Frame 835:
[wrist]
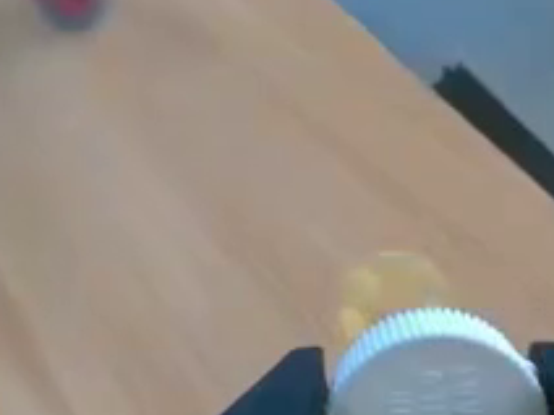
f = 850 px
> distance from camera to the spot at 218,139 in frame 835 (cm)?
26.7
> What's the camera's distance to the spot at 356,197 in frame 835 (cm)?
25.5
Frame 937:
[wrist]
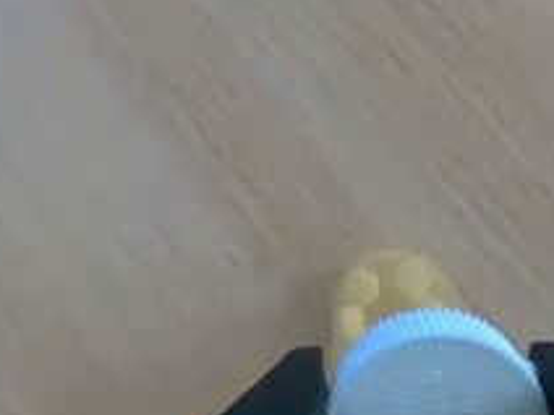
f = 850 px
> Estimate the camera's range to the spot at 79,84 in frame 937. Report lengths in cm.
16.0
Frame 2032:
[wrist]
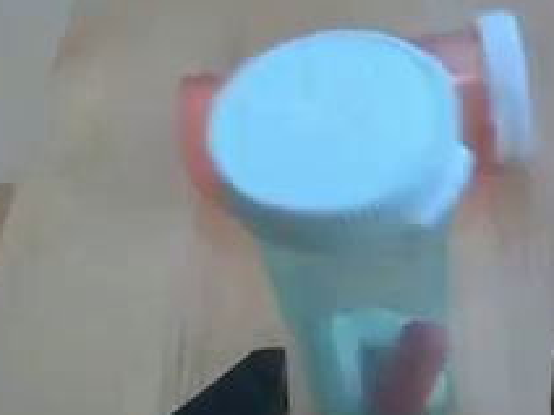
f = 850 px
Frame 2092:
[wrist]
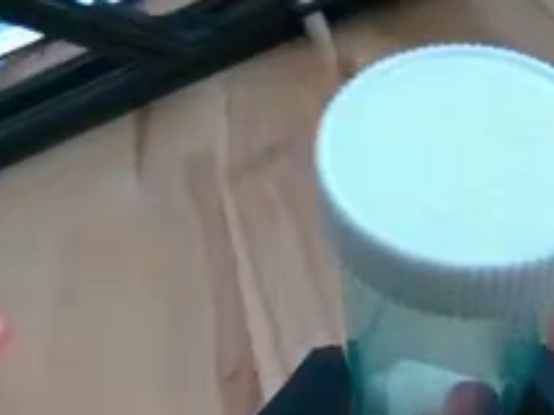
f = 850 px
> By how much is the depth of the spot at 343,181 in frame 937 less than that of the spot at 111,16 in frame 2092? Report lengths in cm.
33.1
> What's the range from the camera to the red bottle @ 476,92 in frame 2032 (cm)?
14.4
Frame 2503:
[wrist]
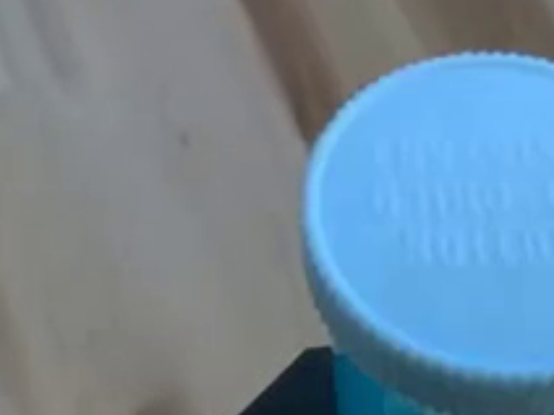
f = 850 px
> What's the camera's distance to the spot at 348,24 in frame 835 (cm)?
27.8
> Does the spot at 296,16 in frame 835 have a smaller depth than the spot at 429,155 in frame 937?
no
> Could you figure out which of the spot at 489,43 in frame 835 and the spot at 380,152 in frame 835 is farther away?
spot at 489,43 in frame 835
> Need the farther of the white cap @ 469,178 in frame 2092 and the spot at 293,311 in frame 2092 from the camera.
spot at 293,311 in frame 2092
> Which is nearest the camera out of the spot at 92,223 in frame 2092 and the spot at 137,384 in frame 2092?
spot at 137,384 in frame 2092
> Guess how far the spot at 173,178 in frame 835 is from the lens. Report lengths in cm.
26.4
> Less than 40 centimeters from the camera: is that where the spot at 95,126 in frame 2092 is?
no
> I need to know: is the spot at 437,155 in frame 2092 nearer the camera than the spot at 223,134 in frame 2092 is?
yes
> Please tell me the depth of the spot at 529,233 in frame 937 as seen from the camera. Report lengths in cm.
16.0
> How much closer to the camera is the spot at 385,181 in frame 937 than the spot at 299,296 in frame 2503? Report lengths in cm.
6.6
